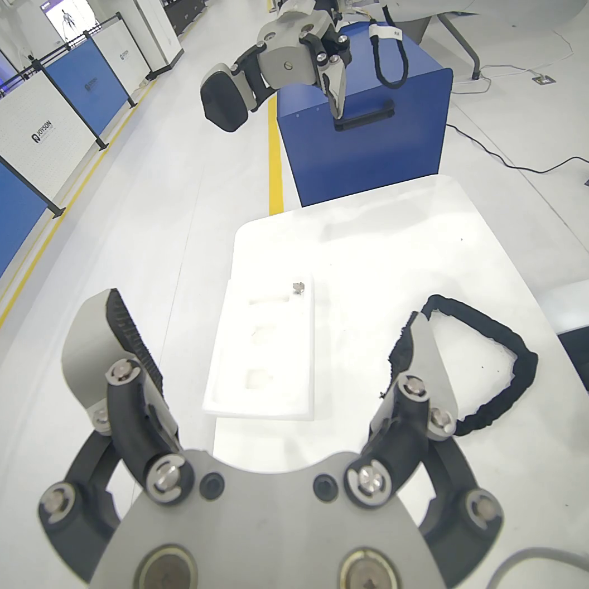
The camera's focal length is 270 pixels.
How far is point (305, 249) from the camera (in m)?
0.679
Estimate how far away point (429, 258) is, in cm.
55.5
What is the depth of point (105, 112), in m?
3.717
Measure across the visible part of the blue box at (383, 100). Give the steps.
True size ~ 40.9 cm
Opposite edges: (279, 127), (451, 84)
Apparent size = sqrt((451 - 279)**2 + (127 - 84)**2) = 177 px
